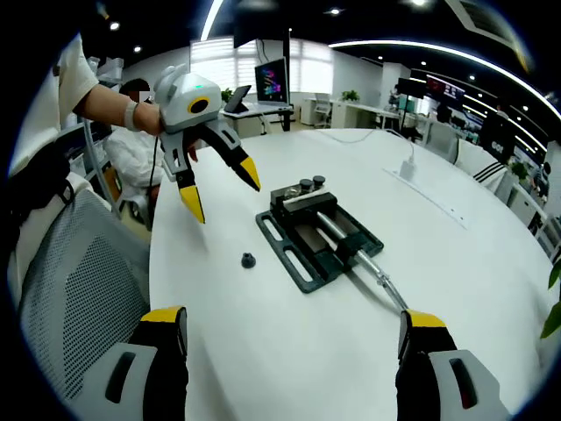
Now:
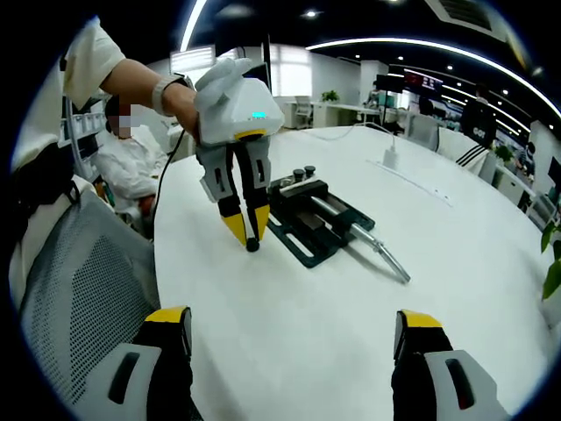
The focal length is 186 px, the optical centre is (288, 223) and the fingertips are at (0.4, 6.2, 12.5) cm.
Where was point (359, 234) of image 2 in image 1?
[364, 263]
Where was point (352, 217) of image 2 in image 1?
[359, 243]
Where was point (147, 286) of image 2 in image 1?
[144, 289]
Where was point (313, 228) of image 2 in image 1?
[315, 250]
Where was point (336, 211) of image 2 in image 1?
[342, 233]
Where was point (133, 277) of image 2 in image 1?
[130, 279]
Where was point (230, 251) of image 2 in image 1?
[226, 264]
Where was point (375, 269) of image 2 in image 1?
[377, 301]
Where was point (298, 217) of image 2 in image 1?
[300, 234]
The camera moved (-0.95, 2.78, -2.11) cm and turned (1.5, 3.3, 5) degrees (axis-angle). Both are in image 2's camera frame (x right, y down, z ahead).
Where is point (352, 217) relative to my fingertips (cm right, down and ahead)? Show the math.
Same point in image 1: (359, 243)
Lens distortion: small
Corrected for the turn = (359, 243) rotated by (-1.5, -3.3, -5) degrees = (349, 242)
Parallax in y = 242 − 217 = 25 px
Pixels from centre = 242 − 223 = 19 px
Depth = (focal length × move down − pixels from centre × move ahead) / parallax = (186 × 2.78 − 19 × (-2.11)) / 25 = (517.08 − (-40.09)) / 25 = 557.17 / 25 = 22.3 cm
Right of the camera ≈ 8.0 cm
Down from the camera ≈ -0.6 cm
Offset = (right, down, depth) − fingertips = (8.0, -0.6, 22.3) − (0.4, 6.2, 12.5) = (7.6, -6.8, 9.8) cm
Between the fingers? no
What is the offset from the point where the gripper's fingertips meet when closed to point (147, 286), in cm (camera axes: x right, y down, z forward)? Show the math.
Same point in image 1: (144, 289)
Lens distortion: too large to triangulate
Depth by eye ≈ 20.2 cm
Right of the camera ≈ -20.6 cm
Down from the camera ≈ 9.2 cm
Offset = (right, down, depth) − fingertips = (-20.6, 9.2, 20.2) − (0.4, 6.2, 12.5) = (-21.0, 3.0, 7.7) cm
Between the fingers? no
